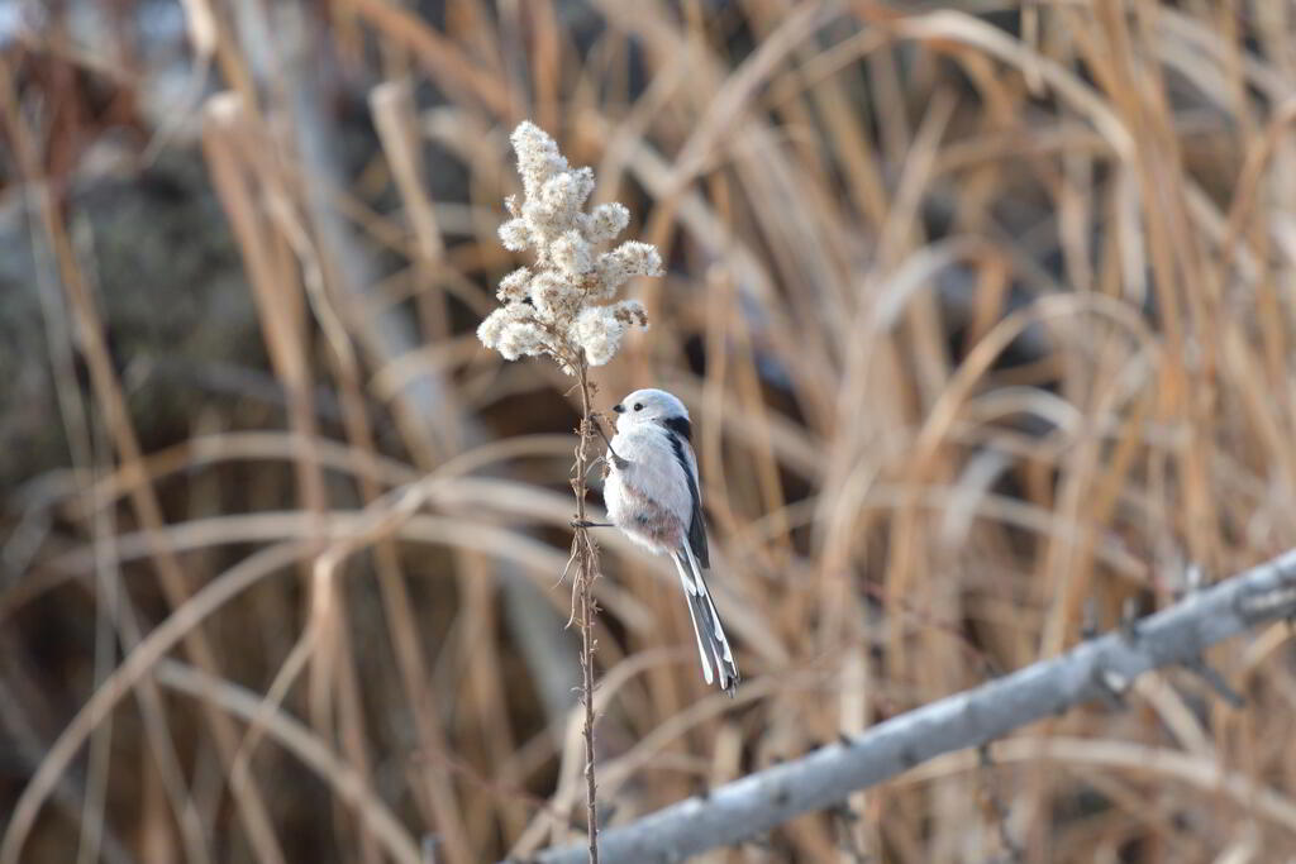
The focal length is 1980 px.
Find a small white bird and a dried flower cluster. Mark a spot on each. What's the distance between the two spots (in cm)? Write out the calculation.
Small white bird: at (667, 509), depth: about 87.5 cm
Dried flower cluster: at (562, 266), depth: about 77.1 cm
Gap across the image: about 10.8 cm
Depth gap = 87.5 - 77.1 = 10.4 cm
Distance = sqrt(gap across the image^2 + depth gap^2) = sqrt(10.8^2 + 10.4^2) = 15.0 cm
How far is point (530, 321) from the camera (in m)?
0.786
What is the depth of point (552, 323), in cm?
78.6
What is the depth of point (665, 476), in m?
0.887
